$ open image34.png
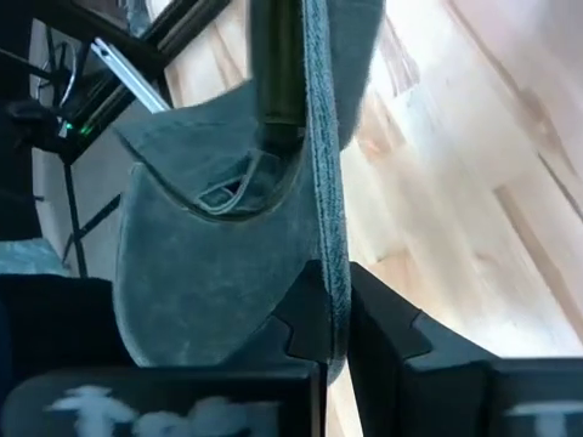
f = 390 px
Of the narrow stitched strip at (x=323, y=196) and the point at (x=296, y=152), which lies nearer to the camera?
the narrow stitched strip at (x=323, y=196)
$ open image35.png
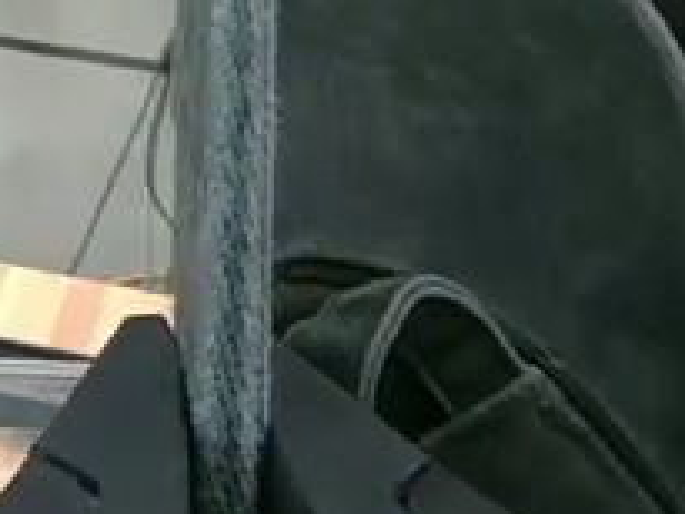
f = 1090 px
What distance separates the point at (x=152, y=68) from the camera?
292.7 cm
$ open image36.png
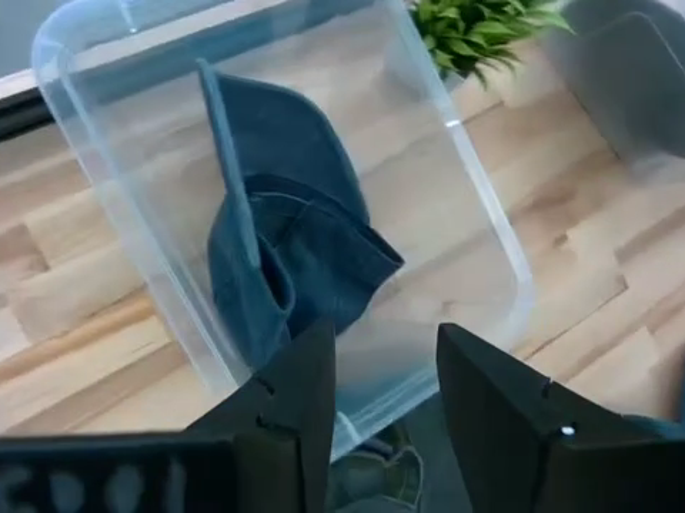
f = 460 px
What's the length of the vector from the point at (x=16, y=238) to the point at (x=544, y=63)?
49.6 cm
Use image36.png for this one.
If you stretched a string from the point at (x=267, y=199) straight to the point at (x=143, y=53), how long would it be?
14.9 cm
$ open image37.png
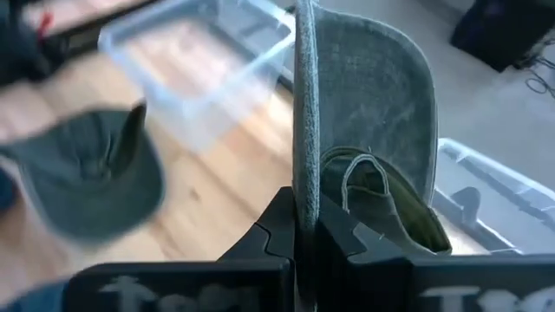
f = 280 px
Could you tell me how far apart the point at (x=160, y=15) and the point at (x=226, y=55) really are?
17.6 cm
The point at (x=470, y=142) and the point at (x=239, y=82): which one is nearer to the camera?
the point at (x=239, y=82)
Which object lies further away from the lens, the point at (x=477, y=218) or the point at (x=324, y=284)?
the point at (x=477, y=218)
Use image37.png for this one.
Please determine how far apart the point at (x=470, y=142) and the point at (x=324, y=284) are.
206.4 cm
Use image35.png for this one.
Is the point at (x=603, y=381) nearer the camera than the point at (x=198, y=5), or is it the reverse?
the point at (x=198, y=5)
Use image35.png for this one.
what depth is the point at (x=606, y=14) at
18.2 cm
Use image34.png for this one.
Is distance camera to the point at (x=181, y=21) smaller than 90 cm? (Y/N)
Y
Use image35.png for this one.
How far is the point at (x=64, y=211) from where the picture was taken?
232.8 cm
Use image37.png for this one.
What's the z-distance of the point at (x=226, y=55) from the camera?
61.3 cm
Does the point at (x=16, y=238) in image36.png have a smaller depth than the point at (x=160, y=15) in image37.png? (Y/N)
Y
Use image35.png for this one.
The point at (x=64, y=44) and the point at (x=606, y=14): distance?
292.3 cm
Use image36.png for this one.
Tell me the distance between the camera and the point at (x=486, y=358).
8.4 cm
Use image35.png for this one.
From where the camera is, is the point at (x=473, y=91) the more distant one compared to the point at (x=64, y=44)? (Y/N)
N
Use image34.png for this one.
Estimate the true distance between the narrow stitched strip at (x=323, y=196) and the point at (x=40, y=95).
302.4 cm
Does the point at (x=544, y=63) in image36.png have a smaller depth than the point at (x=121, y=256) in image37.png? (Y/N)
N
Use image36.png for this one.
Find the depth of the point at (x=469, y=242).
43.2 cm
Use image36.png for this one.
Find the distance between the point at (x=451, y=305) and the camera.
42.3 cm
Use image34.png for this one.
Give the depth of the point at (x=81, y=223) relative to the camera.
235.3 cm
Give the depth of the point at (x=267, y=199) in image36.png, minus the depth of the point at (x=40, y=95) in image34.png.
-218.3 cm
